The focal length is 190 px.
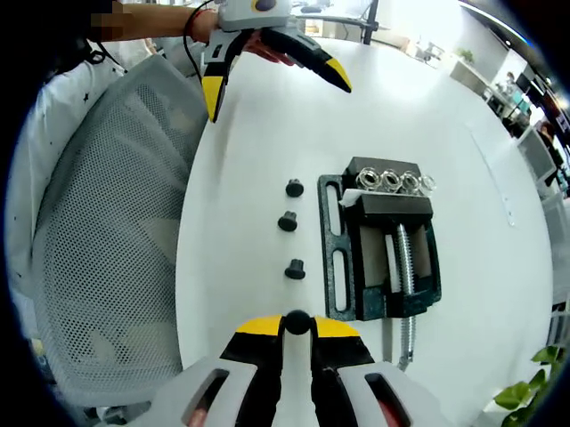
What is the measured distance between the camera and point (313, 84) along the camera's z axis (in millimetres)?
282

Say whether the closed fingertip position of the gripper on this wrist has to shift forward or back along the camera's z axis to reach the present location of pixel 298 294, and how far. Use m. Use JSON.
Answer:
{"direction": "forward", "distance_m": 0.045}

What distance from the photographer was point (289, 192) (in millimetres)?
197

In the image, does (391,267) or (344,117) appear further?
(344,117)

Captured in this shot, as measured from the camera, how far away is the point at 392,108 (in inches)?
10.51

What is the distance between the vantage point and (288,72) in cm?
30.1

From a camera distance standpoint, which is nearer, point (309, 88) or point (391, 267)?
point (391, 267)

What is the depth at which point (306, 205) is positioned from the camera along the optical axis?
0.199m

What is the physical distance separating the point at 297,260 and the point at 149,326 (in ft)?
0.597

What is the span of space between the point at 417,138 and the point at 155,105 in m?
0.422

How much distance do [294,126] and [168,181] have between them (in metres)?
0.194

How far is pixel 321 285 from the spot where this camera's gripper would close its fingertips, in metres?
0.052

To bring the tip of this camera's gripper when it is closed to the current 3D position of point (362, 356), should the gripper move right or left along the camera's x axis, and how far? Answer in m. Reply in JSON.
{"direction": "right", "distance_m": 0.024}

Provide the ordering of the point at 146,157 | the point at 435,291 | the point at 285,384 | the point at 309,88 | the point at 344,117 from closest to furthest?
the point at 285,384, the point at 435,291, the point at 146,157, the point at 344,117, the point at 309,88

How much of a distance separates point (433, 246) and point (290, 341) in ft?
0.610

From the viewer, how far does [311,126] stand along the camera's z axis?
239 mm

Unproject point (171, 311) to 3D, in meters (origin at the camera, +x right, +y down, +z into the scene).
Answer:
(-0.146, 0.103, 0.174)

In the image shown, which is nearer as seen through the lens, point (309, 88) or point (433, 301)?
point (433, 301)

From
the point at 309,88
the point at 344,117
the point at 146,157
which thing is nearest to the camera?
the point at 146,157

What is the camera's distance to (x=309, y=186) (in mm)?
207

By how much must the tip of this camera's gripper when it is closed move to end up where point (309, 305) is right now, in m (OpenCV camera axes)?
(0.011, 0.014, 0.041)

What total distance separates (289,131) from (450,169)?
0.270 m

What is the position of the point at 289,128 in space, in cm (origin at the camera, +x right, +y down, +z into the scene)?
(-0.5, -13.5, 23.7)

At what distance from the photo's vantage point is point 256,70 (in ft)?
1.004

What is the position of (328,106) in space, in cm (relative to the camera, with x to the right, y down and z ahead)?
(5.5, -19.3, 25.7)

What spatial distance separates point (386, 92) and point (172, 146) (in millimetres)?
418

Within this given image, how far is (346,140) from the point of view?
0.231 meters
